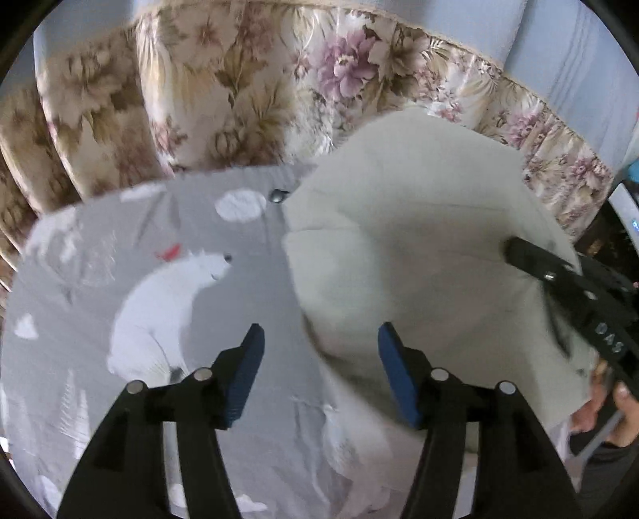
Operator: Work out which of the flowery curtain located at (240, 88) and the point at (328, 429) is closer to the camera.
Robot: point at (328, 429)
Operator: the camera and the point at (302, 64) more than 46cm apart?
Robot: No.
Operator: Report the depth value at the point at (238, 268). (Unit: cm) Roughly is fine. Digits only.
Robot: 23
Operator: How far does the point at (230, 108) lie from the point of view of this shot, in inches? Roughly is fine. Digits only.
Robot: 11
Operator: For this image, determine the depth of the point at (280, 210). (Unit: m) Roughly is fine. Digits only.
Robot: 0.28
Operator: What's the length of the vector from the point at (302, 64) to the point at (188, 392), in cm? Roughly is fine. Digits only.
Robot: 42
